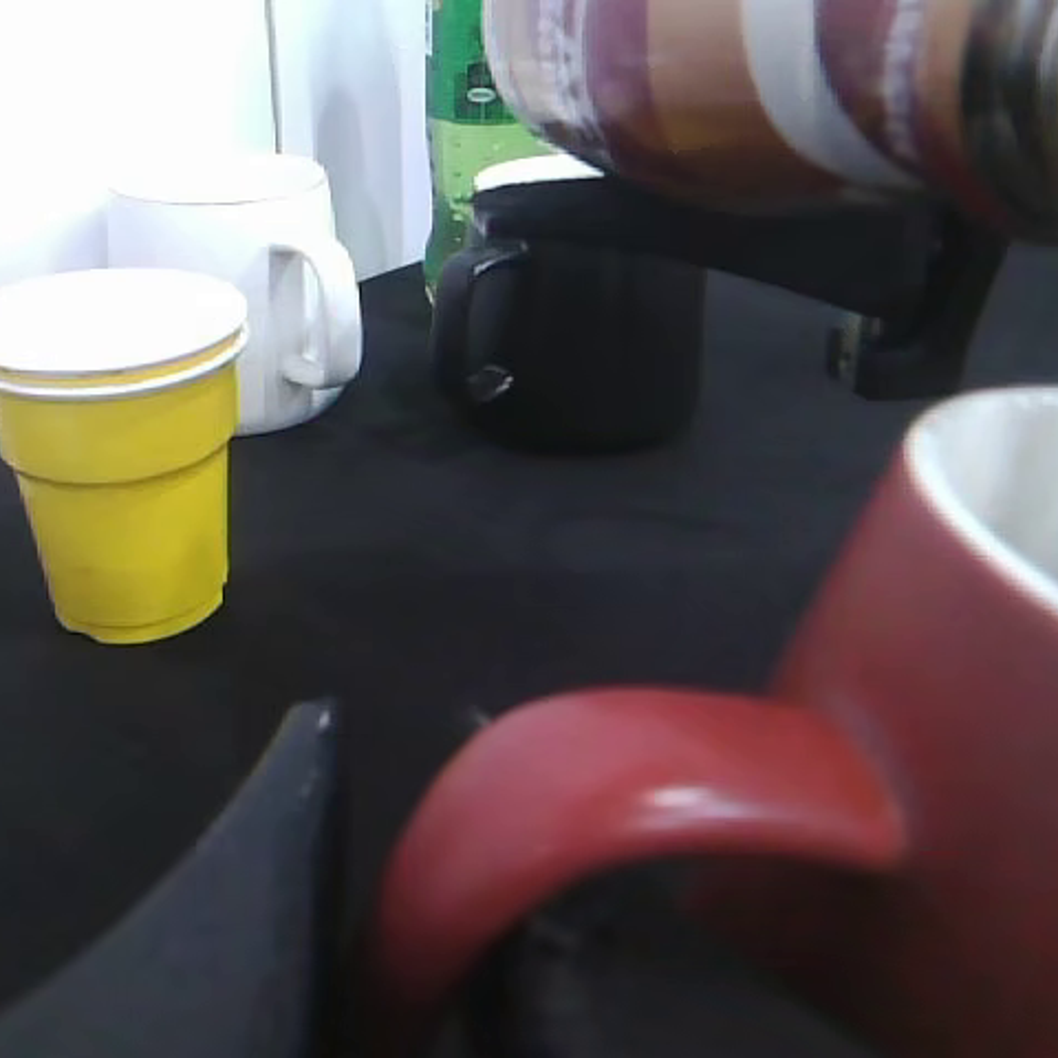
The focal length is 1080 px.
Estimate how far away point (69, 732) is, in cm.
25.4
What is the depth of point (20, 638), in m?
0.289
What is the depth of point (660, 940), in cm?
7.3
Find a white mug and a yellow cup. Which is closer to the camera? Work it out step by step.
White mug: pixel (247, 219), depth ≈ 37.3 cm
Yellow cup: pixel (104, 369), depth ≈ 24.4 cm
Comparison: 24.4 < 37.3
Closer to the camera: yellow cup
